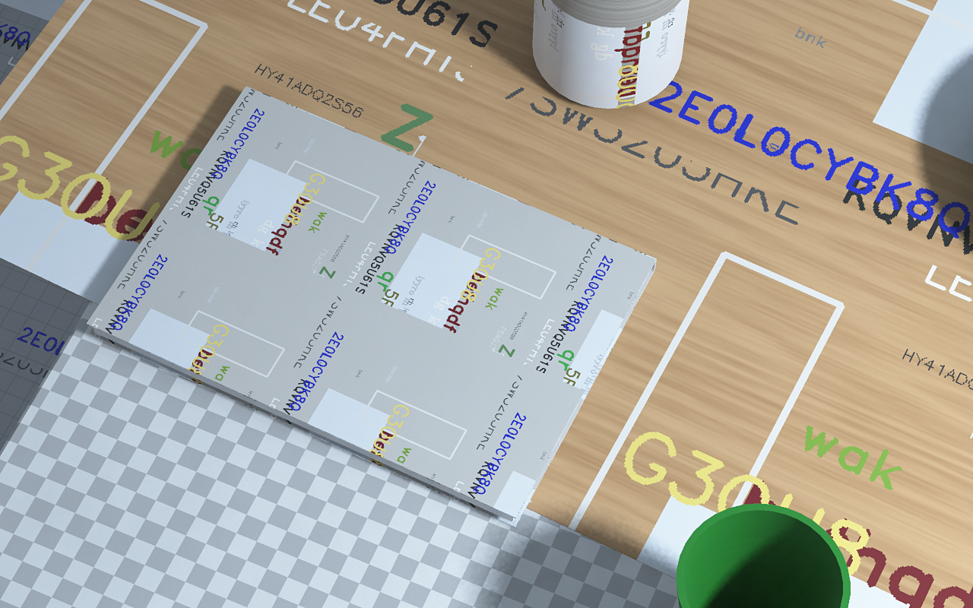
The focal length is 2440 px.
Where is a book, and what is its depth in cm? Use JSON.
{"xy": [376, 303], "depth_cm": 111.3}
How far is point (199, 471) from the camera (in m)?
1.080
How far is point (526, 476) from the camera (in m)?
1.069
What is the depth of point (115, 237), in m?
1.141
